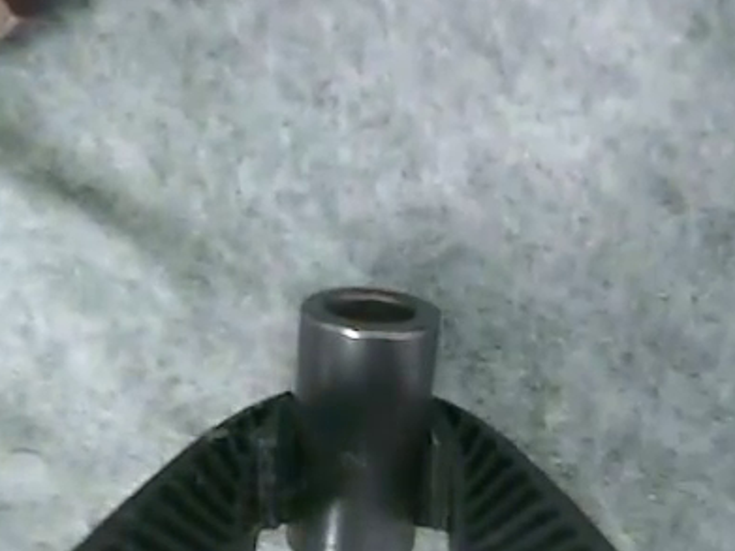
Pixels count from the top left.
> Camera-wise, the held sleeve at (x=367, y=360) or pixel (x=666, y=501), which is closer?
the held sleeve at (x=367, y=360)
> Camera-to-pixel (x=681, y=533) range, in centimetres? A rough figure will do.
13 centimetres
> What's the distance to pixel (x=361, y=239) from the camera position, in centimetres? A rough figure will do.
12 centimetres
> Depth estimate for pixel (x=532, y=2), please. Answer in centimetres. A rough figure will do.
12 centimetres
> depth of pixel (x=611, y=501)
Answer in centimetres. A rough figure will do.
13 centimetres
